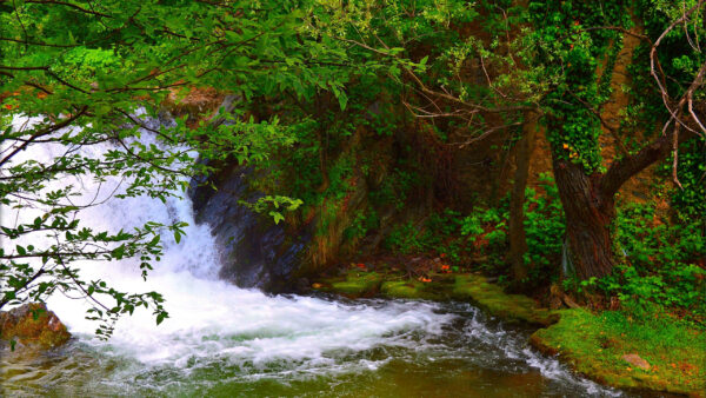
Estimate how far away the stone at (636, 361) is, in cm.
591.4
